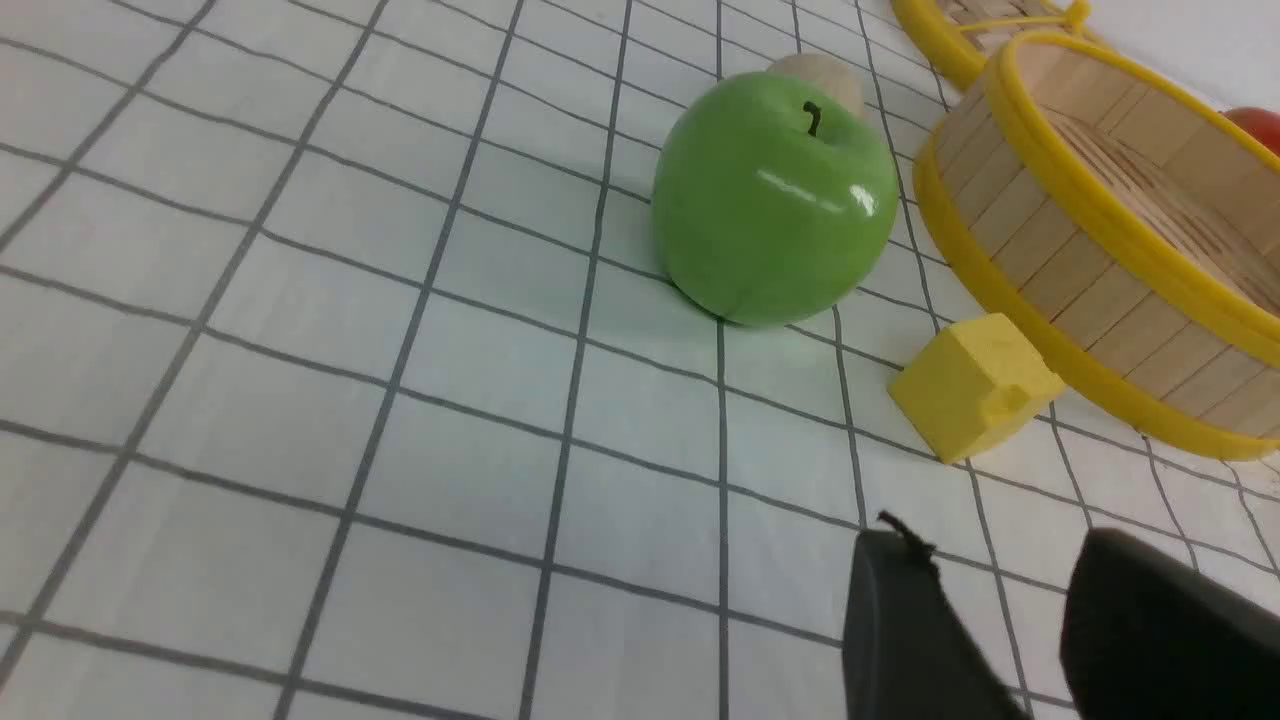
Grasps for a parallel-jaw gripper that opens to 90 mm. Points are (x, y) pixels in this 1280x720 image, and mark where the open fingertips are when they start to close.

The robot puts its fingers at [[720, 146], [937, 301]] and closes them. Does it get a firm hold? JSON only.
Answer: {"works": false, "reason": "finger_hits_object"}

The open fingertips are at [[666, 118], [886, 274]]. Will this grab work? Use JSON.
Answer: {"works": true}

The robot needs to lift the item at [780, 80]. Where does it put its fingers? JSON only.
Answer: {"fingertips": [[669, 117], [878, 285]]}

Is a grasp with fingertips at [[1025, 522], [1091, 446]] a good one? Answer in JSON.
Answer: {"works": false, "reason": "misses"}

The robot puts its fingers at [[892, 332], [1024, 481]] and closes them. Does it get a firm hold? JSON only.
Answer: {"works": true}

